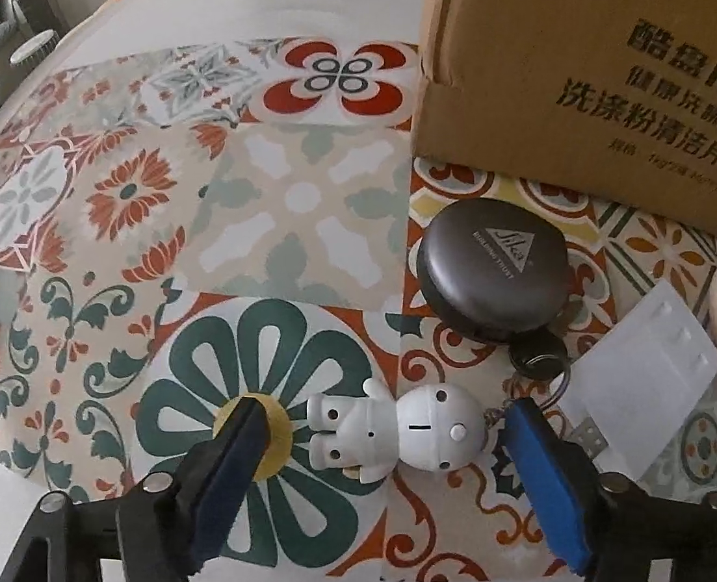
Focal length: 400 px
Find the depth of pixel (x=654, y=60).
Answer: That's 9.5cm.
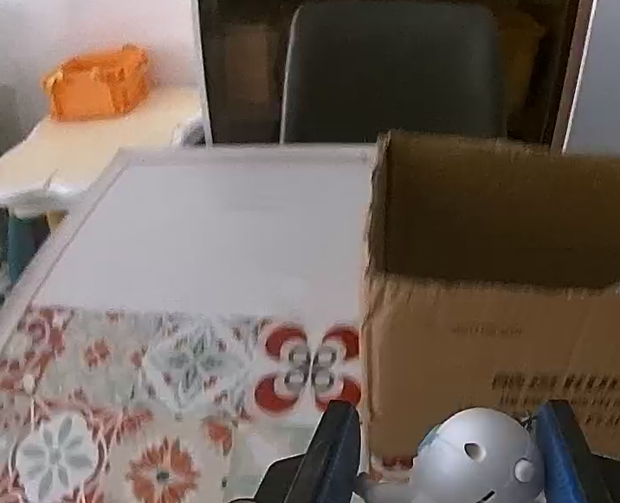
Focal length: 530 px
Find the depth of pixel (x=616, y=501).
Answer: That's 6.6cm.
